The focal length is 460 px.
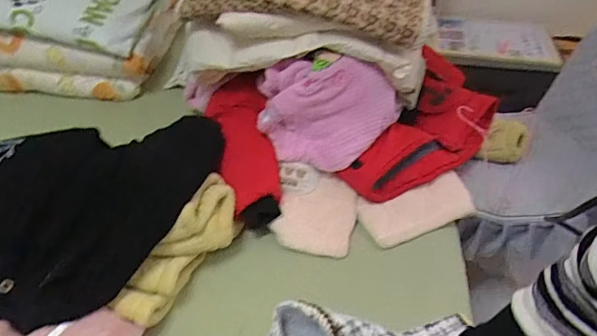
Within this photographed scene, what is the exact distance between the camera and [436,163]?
106.5cm

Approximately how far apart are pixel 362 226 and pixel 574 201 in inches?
19.83

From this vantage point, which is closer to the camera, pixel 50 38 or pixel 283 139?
pixel 283 139

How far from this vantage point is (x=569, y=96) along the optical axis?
1.26 meters

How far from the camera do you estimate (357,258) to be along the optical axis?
0.98 m

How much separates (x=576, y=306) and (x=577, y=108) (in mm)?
1039

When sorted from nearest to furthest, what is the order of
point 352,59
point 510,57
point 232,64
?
point 352,59 < point 232,64 < point 510,57

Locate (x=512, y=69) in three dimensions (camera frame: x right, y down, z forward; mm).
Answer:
(756, -347, 1624)

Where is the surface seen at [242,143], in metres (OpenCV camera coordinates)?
(-0.125, -0.055, 1.026)

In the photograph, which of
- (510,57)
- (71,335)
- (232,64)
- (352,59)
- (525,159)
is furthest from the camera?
(510,57)

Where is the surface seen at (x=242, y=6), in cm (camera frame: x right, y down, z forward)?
(-11.4, -32.9, 93.9)

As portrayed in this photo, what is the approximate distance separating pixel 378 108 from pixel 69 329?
0.72 metres

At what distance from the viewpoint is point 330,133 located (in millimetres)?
1000

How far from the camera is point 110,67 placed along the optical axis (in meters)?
1.27

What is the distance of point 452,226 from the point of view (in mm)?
1015

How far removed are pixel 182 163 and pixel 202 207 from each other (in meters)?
0.15

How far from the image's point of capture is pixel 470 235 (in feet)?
3.60

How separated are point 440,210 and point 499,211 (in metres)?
0.17

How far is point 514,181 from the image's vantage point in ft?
3.74

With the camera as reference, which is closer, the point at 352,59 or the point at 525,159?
the point at 352,59

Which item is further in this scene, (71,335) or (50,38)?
(50,38)

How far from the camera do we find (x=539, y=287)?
42.3 cm

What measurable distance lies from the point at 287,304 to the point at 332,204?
39.0 cm
